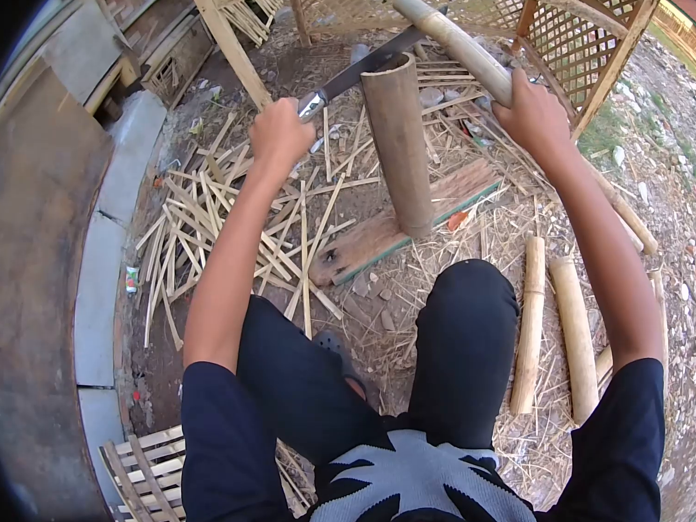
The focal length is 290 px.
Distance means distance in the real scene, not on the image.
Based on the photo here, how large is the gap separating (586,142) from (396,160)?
1.051 meters

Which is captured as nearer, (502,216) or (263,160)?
(263,160)

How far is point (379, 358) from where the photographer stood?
0.758 m

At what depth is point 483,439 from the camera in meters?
0.374

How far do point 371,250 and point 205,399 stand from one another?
645mm

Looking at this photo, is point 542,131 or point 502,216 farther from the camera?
point 502,216

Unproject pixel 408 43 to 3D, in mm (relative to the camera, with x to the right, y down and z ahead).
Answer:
(84, -359, 357)

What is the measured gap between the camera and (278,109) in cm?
32.6

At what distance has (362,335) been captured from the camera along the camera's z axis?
0.785 m

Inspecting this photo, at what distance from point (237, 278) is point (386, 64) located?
1.265 feet

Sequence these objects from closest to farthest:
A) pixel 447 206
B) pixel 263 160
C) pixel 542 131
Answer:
pixel 542 131 < pixel 263 160 < pixel 447 206

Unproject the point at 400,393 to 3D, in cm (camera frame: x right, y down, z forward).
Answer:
(13.6, 36.3, 70.9)

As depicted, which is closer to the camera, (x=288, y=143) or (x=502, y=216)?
(x=288, y=143)

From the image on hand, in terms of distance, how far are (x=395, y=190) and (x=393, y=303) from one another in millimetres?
335

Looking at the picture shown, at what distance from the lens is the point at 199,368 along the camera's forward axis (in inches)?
10.12

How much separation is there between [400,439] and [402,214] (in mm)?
521

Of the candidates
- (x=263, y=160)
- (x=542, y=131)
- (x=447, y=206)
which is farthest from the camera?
(x=447, y=206)

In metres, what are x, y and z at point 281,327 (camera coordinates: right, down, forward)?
(-0.097, 0.095, 0.397)

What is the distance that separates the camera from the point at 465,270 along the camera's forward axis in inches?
12.94

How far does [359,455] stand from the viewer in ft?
1.302

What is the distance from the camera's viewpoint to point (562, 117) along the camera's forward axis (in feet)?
0.745

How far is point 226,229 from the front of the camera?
30.6 centimetres

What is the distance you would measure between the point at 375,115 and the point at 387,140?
0.057m
